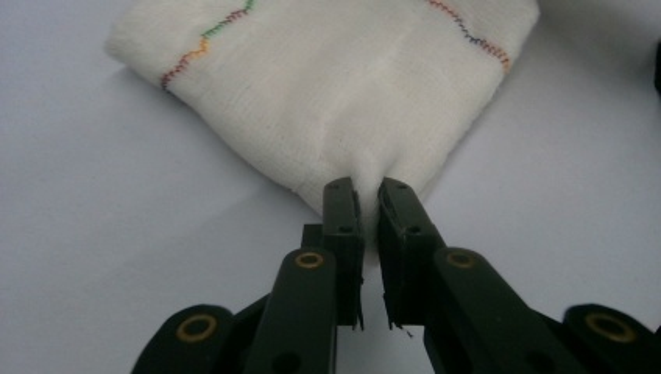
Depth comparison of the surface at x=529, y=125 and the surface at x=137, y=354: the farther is the surface at x=529, y=125.
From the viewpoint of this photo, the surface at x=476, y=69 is 16.2cm away.
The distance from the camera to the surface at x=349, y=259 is 7.6cm.
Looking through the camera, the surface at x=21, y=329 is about 10.1cm away.
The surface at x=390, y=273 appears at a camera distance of 8.3cm.
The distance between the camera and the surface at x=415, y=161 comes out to 12.3cm.
